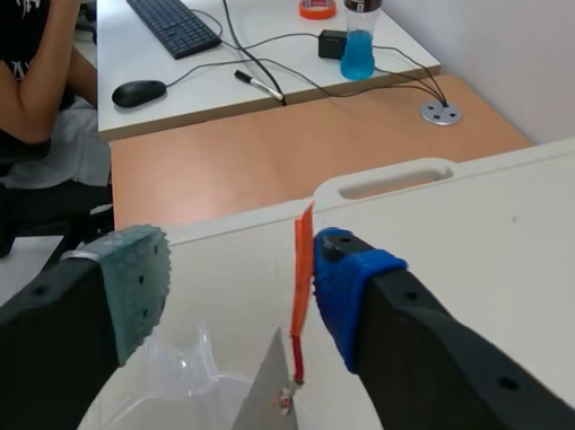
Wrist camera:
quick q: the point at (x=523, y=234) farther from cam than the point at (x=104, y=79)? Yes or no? No.
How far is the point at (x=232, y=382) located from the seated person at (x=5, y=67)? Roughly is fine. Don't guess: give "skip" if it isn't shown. About 81 cm.
